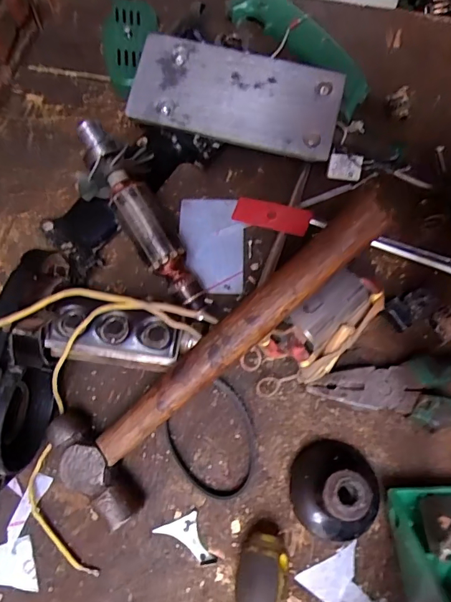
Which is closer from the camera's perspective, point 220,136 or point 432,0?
point 220,136

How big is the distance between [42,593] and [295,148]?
34.5cm

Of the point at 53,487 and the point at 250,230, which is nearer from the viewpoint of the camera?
the point at 53,487

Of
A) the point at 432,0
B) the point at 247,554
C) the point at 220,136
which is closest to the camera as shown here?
the point at 247,554

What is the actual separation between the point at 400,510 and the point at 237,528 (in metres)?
0.10

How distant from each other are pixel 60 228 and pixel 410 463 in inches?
11.55

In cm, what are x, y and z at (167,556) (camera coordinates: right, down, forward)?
(-3.5, 15.4, 25.8)

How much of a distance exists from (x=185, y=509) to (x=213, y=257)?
6.88 inches

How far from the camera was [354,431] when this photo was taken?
0.944 feet

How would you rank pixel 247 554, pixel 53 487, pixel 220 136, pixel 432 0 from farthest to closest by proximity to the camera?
pixel 432 0 > pixel 220 136 > pixel 53 487 > pixel 247 554

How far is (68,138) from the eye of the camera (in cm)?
37.4

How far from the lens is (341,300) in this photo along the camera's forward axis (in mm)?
264

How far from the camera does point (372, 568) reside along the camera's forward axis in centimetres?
26.2

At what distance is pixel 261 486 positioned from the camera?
0.28m

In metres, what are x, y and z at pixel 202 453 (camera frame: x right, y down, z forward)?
(-0.015, 0.100, 0.281)

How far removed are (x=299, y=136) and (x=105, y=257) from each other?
0.588 feet

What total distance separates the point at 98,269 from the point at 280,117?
0.19 metres

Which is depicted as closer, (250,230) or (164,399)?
(164,399)

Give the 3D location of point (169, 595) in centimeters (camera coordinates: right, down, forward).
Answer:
(-3.3, 17.3, 25.3)

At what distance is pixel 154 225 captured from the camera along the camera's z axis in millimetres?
289

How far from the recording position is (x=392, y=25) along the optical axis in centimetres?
42.3

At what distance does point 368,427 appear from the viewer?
289 mm

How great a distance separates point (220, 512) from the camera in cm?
26.8
